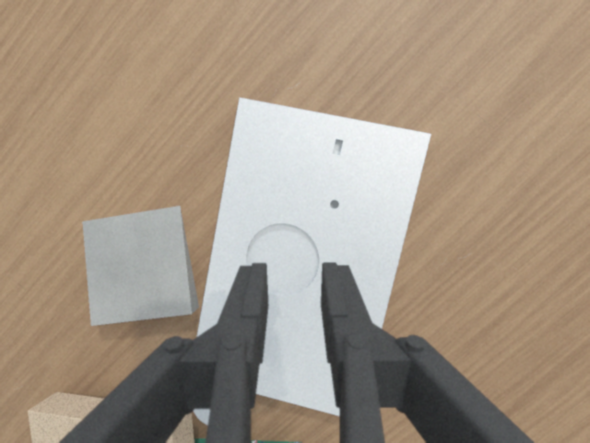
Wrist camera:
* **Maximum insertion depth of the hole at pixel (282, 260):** 0.004 meters
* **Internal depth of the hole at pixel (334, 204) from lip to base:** 0.008 meters
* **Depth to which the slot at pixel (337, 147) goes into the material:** 0.005 meters
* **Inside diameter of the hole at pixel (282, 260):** 0.050 meters
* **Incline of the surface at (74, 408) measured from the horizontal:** 90 deg
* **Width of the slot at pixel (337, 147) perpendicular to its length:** 0.005 meters
